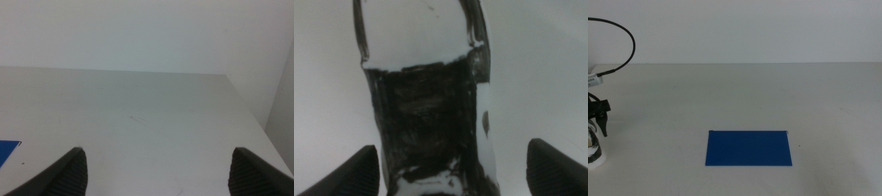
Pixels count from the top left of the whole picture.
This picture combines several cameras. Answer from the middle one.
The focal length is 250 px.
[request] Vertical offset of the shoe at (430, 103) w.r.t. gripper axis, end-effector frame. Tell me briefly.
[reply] You need 4.1 cm up.
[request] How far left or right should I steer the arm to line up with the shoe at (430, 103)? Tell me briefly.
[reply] Estimate: 0.9 cm to the left.
